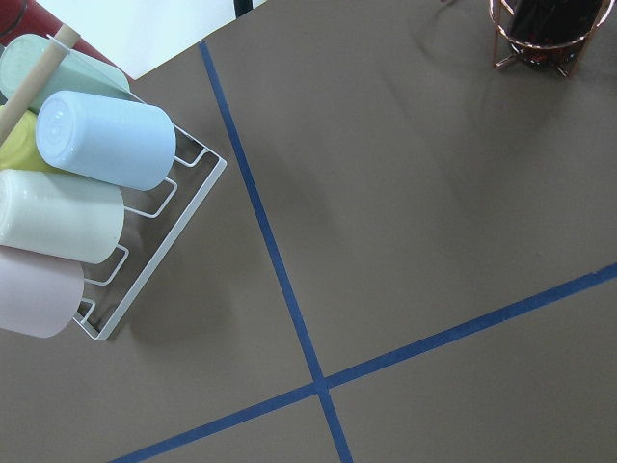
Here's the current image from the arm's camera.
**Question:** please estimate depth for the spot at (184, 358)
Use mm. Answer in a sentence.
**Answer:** The camera is separated from the spot at (184, 358) by 431 mm.

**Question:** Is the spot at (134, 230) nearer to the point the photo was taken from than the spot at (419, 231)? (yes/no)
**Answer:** No

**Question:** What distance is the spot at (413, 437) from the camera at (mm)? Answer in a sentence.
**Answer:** The distance from the camera to the spot at (413, 437) is 353 mm.

